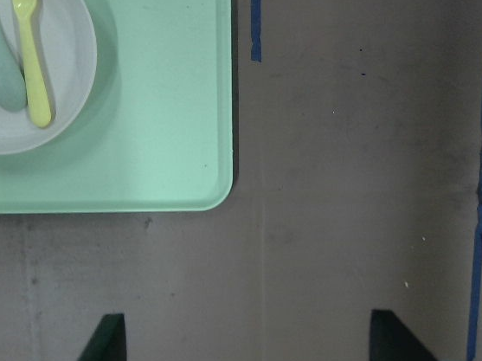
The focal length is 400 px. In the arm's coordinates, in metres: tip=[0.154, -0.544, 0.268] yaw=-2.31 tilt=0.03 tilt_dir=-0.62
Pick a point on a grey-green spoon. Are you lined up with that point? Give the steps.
Grey-green spoon: at (4, 80)
Going straight down, the gripper lands at: (228, 215)
Gap right in the image ~ -0.225 m
Gap up in the image ~ 0.143 m
Image right, in the arm's axes = (cos(yaw), sin(yaw)) = (cos(-2.31), sin(-2.31)) = (-0.674, -0.739)
Image up, in the arm's axes = (-sin(yaw), cos(yaw)) = (0.739, -0.674)
Move = gap right * image right + gap up * image up = -0.225 * (-0.674, -0.739) + 0.143 * (0.739, -0.674) = (0.257, 0.070) m
Goal = tip + move = (0.154, -0.544) + (0.257, 0.070) = (0.411, -0.474) m
Distance to move = sqrt(0.257**2 + 0.070**2) = 0.266 m
Lined up (within 0.02 m)? 0.266 >= 0.02, so no
